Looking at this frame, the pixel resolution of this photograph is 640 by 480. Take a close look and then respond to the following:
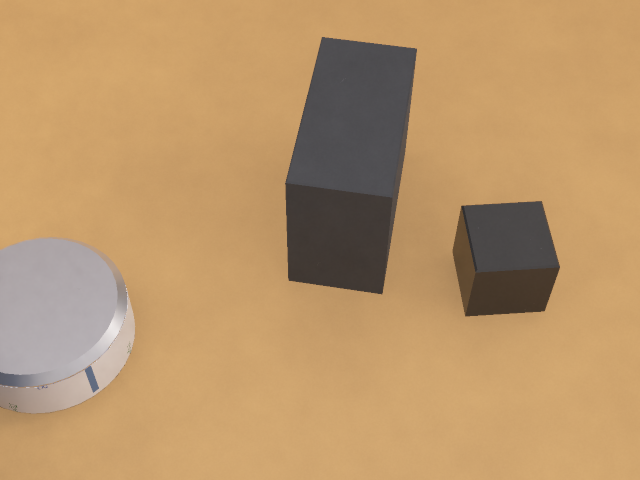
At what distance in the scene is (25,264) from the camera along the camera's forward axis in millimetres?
482

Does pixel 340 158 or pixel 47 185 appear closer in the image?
pixel 340 158

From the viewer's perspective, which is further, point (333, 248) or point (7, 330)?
point (333, 248)

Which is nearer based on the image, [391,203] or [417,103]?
[391,203]

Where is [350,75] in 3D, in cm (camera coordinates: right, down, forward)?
(1.5, -8.3, 49.6)

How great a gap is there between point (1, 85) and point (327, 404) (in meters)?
0.294

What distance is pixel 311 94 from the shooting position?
1.601 feet

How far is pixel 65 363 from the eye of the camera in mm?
449

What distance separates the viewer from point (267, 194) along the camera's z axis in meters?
0.555

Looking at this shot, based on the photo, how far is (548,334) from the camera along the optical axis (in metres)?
0.501

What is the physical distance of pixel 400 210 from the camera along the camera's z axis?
0.549m

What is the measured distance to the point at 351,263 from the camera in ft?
1.630

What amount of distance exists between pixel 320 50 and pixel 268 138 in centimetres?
8.8

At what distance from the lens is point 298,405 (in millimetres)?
476

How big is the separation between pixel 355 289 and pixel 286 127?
0.123m

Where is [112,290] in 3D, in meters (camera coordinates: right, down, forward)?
(-0.100, 0.024, 0.473)

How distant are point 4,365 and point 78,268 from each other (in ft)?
0.196
